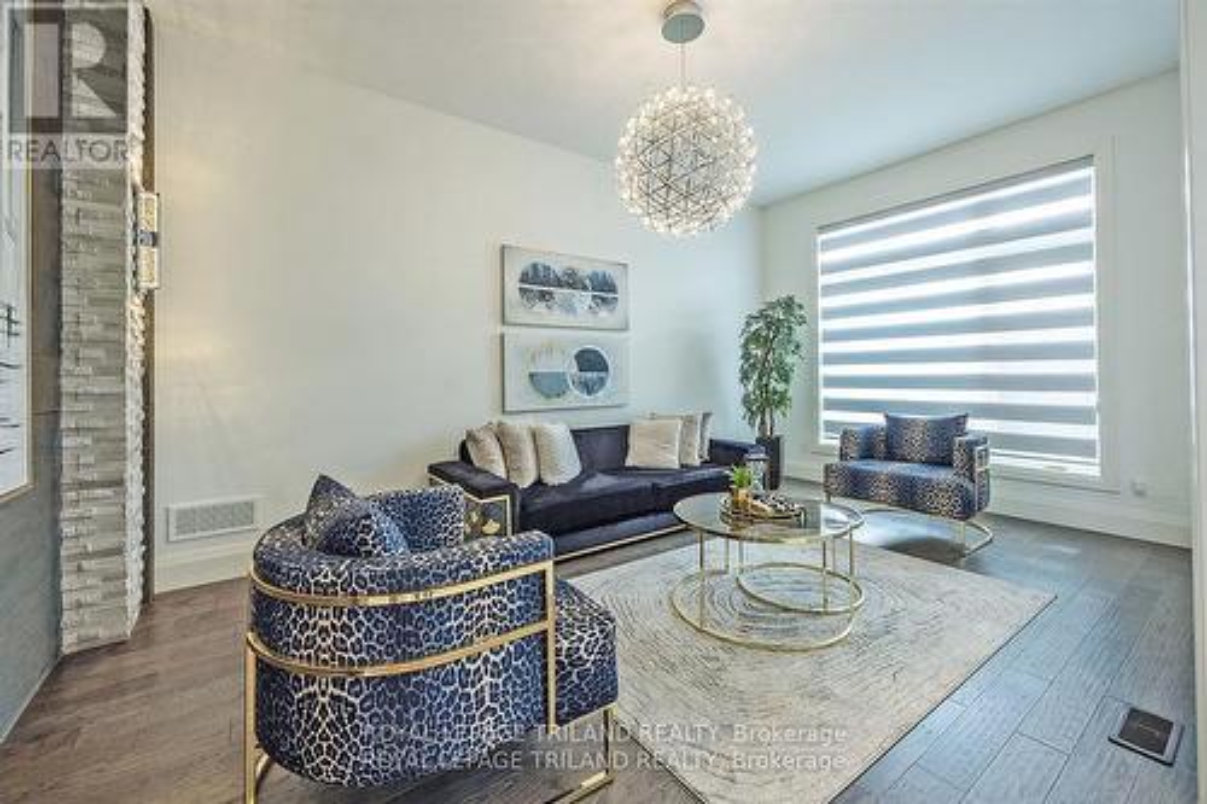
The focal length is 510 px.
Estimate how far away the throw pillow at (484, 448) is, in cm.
341.0
